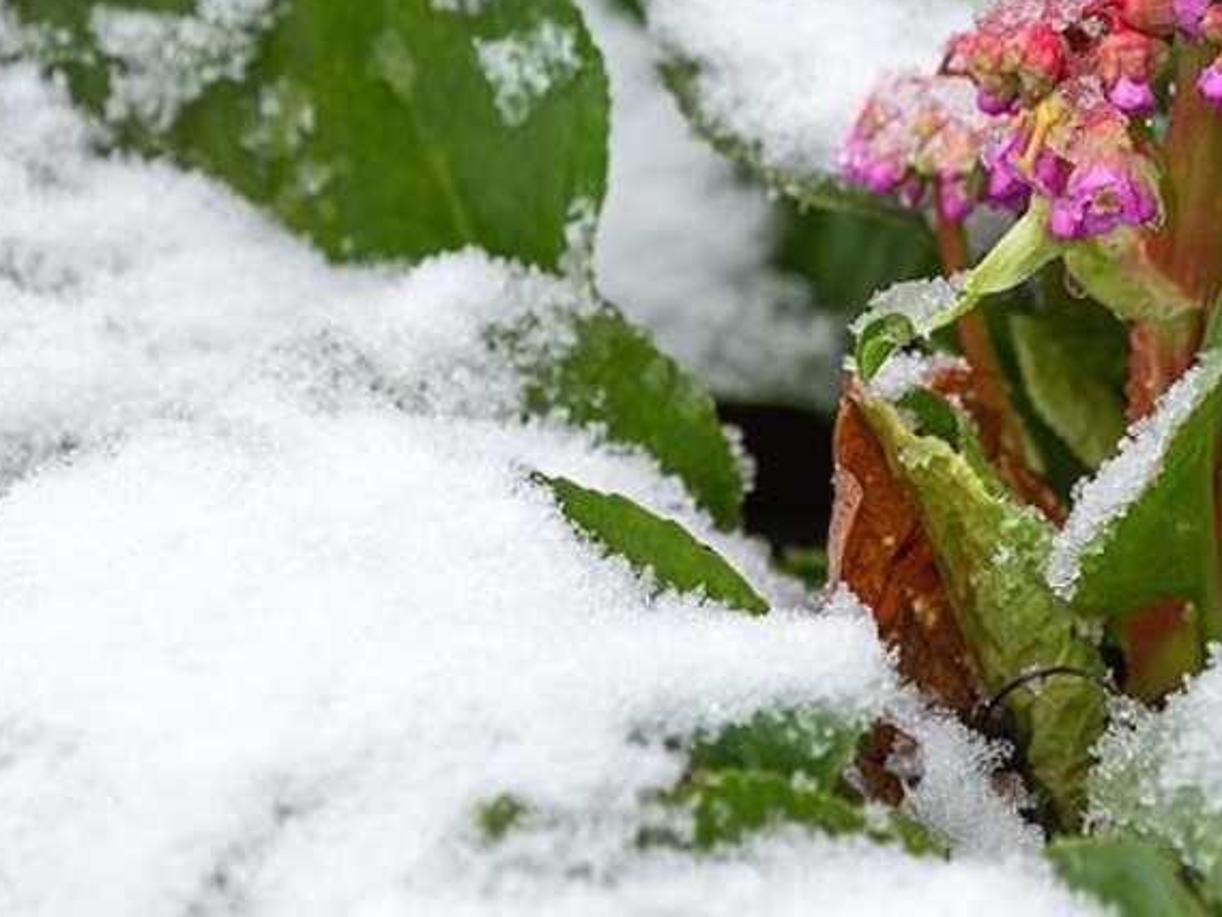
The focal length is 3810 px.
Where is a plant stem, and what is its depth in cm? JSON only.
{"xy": [1180, 346], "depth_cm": 53.1}
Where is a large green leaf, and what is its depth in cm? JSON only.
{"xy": [325, 22], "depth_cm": 61.6}
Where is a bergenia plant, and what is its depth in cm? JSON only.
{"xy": [1175, 56], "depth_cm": 52.7}
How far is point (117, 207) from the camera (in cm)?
61.2
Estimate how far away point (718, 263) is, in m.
0.661
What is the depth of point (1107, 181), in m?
0.495
